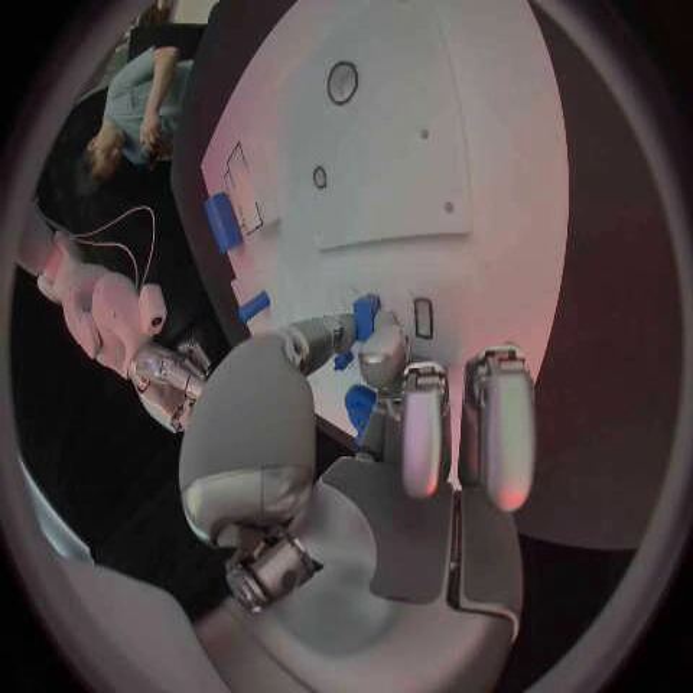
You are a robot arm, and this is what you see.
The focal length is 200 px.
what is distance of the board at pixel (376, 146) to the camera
0.083 meters

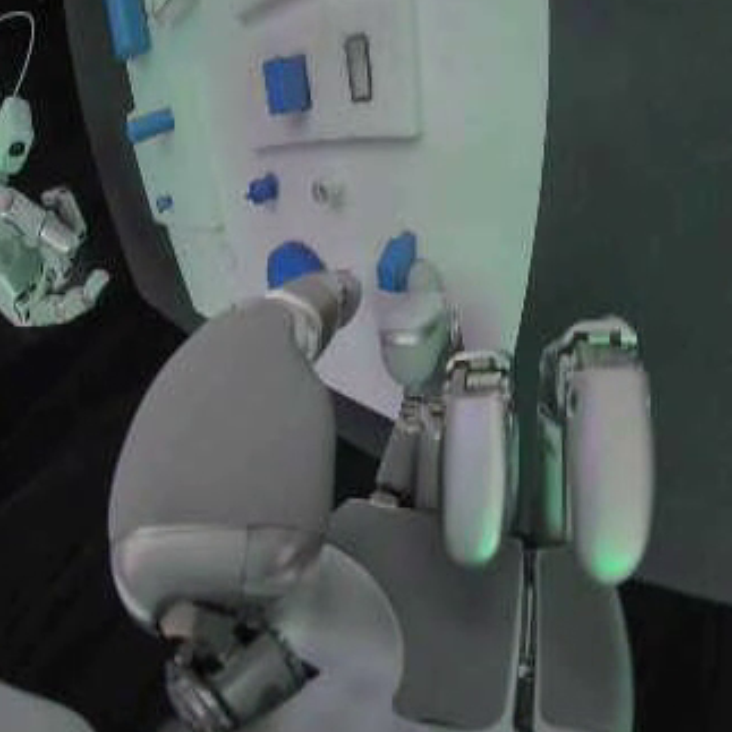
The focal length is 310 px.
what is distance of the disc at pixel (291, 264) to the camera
0.196 meters

